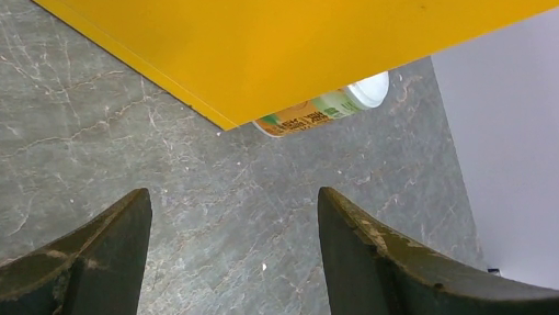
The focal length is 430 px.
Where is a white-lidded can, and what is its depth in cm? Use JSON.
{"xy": [365, 93], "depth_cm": 28.3}
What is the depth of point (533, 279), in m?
0.701
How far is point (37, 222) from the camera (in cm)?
19.1
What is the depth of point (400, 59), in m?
0.214
